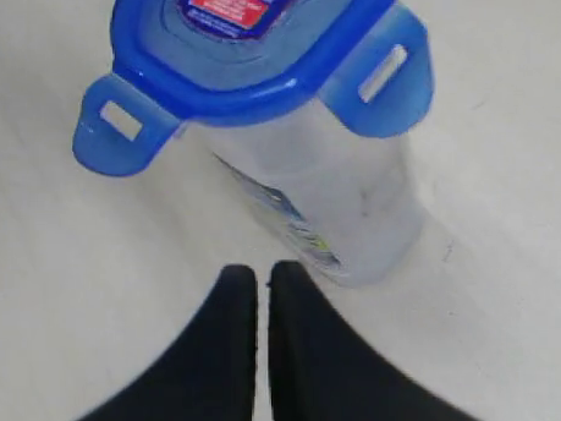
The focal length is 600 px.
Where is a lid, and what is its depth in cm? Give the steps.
Location: (240, 14)
Edges: (115, 11), (385, 11)
Apparent size = 385 - 115 = 270 px
Actual size ≈ 7.5 cm
Distance = focal length * actual size / apparent size = 600 * 7.5 / 270 = 16.7 cm
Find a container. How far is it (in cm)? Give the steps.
Location: (262, 32)
Edges: (114, 12), (424, 113)
Apparent size = sqrt((424 - 114)^2 + (113 - 12)^2) = 326 px
Actual size ≈ 9.2 cm
Distance = focal length * actual size / apparent size = 600 * 9.2 / 326 = 16.9 cm
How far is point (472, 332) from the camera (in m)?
0.283
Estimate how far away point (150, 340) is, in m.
0.336
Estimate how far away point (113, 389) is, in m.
0.330
